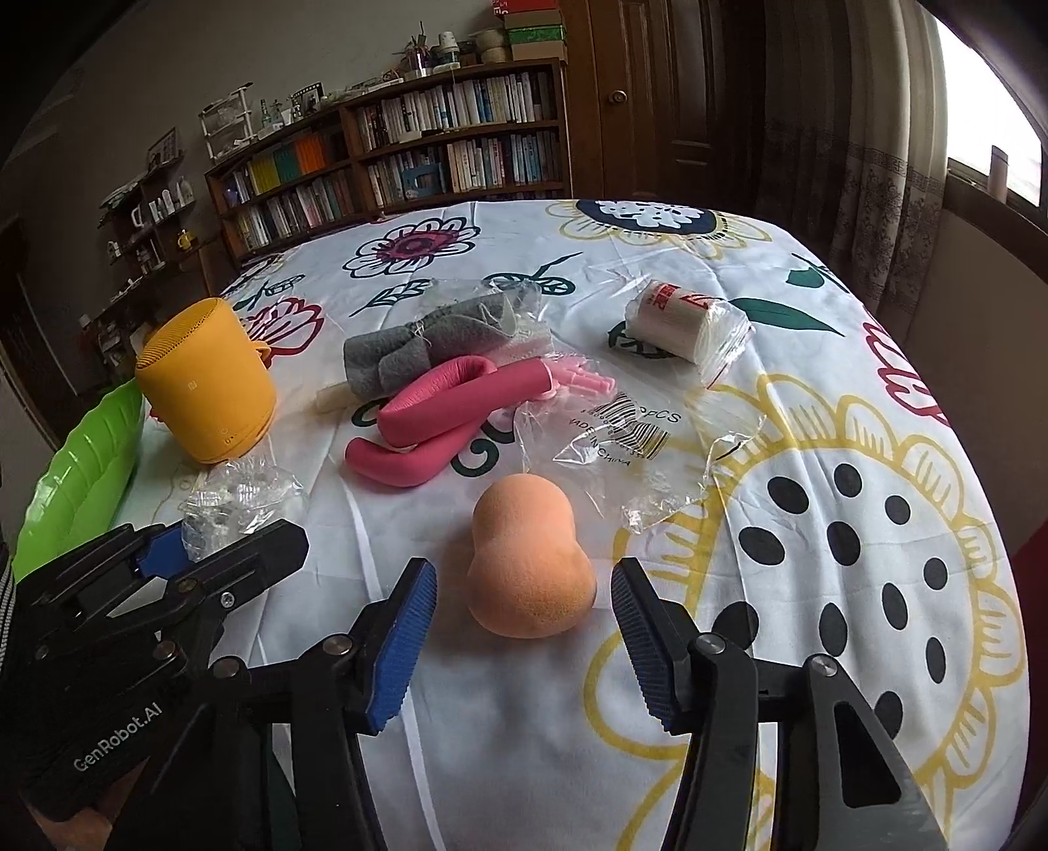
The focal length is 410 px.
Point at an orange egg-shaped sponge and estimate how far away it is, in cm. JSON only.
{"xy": [529, 583], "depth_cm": 10.5}
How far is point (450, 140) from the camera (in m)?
1.135
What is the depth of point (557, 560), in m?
0.109
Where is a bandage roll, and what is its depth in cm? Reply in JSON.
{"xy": [667, 314], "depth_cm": 18.7}
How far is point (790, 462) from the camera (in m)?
0.155
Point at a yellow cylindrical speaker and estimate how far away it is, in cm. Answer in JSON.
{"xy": [202, 374], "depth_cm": 15.0}
